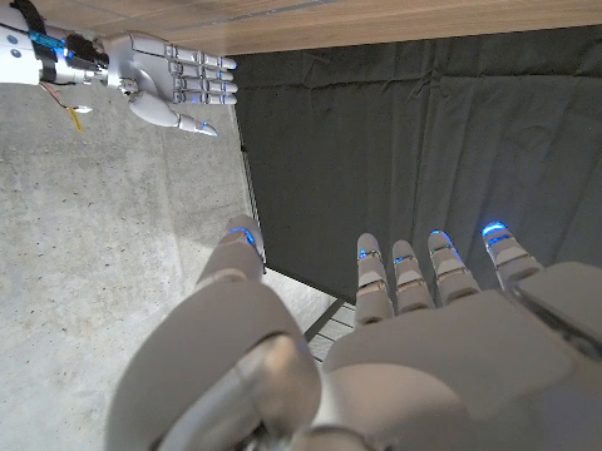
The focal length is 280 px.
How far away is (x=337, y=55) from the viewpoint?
85.7 cm

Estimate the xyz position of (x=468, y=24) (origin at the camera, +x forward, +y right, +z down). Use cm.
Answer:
(50.6, 32.0, -35.2)

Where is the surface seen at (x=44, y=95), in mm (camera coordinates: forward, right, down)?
(816, -637, -298)

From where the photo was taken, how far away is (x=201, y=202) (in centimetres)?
121.2

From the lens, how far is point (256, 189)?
4.366 feet

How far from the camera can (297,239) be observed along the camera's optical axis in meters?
1.250

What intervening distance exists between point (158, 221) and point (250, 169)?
42.3cm

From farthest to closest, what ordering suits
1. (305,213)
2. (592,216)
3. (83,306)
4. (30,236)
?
1. (305,213)
2. (83,306)
3. (30,236)
4. (592,216)

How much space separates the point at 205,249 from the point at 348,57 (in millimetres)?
889

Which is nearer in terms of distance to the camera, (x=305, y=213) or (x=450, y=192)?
(x=450, y=192)

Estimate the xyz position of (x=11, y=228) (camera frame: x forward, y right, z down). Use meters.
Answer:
(0.796, -0.705, 0.011)

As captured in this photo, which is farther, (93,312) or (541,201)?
(93,312)

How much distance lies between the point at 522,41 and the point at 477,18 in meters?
0.192

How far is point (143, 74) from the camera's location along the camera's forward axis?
0.472 metres

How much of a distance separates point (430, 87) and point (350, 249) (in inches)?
22.55

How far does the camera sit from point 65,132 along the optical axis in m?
0.856

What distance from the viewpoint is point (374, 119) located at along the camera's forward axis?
0.841m

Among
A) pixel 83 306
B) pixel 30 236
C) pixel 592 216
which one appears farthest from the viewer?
pixel 83 306

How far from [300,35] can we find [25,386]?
3.692 feet

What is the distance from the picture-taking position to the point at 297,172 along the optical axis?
44.15 inches

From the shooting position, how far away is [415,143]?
2.561ft

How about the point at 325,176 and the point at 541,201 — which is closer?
the point at 541,201

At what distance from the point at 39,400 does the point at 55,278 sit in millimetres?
329
